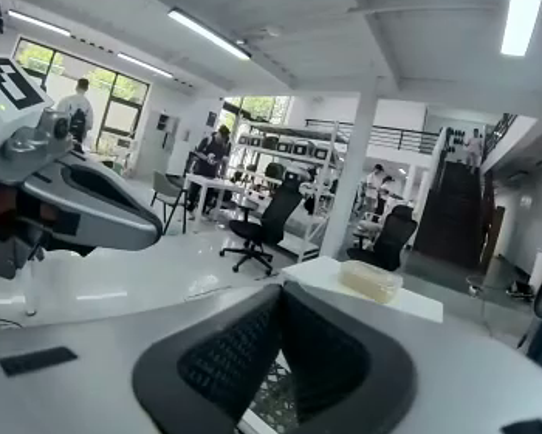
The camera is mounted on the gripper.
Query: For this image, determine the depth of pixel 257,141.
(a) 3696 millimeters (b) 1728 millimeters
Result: (a)
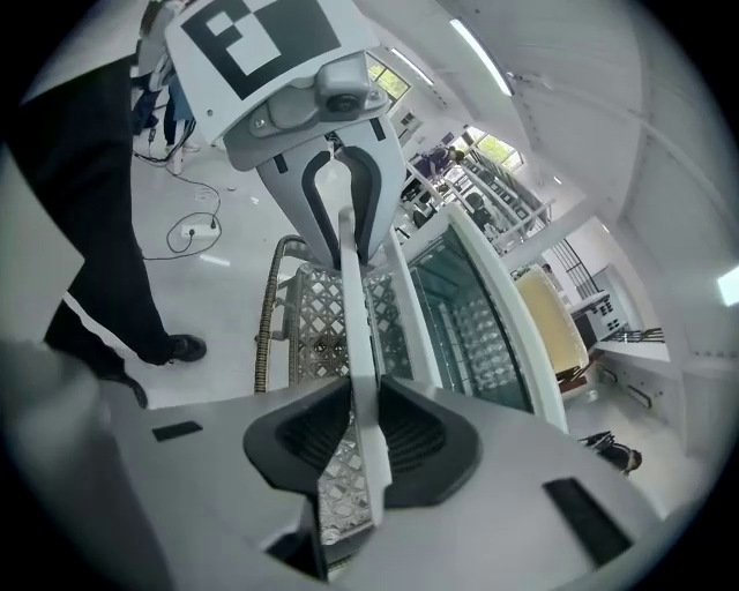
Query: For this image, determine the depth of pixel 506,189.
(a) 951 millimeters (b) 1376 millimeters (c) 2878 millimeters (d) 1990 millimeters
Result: (d)
